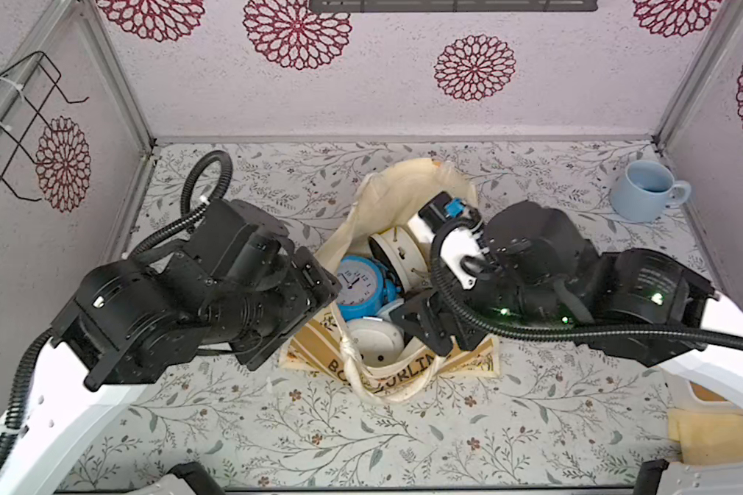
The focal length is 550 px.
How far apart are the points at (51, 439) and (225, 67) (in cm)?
87.5
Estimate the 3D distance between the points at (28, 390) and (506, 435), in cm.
67.4
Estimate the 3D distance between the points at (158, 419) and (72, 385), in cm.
54.9
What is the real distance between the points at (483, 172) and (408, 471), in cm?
61.1
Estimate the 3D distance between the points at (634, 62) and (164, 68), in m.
0.968
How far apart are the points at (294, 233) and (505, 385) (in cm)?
48.0
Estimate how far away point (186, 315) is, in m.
0.423
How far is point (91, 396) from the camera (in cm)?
36.9
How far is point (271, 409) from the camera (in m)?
0.861
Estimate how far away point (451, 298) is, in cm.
45.4
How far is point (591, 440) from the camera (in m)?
0.830
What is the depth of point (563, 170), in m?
1.184
